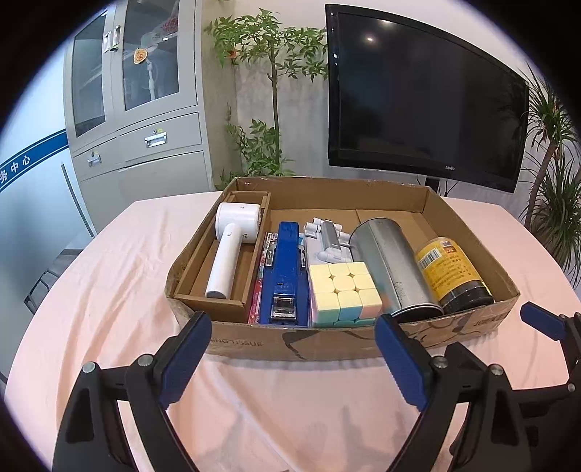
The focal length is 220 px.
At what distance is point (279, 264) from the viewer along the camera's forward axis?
290 millimetres

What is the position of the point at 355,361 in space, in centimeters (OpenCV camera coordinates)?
(7.6, 13.3, 23.6)

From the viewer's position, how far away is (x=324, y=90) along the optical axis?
0.836 metres

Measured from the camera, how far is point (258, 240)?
32.1cm

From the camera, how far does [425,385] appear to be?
0.204 feet

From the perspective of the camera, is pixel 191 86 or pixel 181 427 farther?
pixel 191 86

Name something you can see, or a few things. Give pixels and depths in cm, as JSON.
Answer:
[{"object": "metal tin", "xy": [392, 269], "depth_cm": 24.1}, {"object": "stapler", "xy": [283, 269], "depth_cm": 28.3}, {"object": "cardboard box", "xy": [327, 341], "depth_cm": 20.4}, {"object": "puzzle cube", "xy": [343, 296], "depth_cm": 21.2}]

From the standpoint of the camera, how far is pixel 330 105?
68.4 cm

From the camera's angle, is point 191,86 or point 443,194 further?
point 443,194

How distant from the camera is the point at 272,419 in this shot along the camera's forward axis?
0.185 metres

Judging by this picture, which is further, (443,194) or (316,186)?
(443,194)

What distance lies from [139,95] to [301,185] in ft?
2.528

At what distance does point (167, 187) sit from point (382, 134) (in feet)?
2.850

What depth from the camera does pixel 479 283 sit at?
197mm

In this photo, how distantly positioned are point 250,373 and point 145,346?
0.159 metres

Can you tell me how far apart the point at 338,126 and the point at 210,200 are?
52.8 cm

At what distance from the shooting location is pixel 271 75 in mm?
808

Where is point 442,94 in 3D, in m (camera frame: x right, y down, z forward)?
(0.589, -0.608, 0.568)
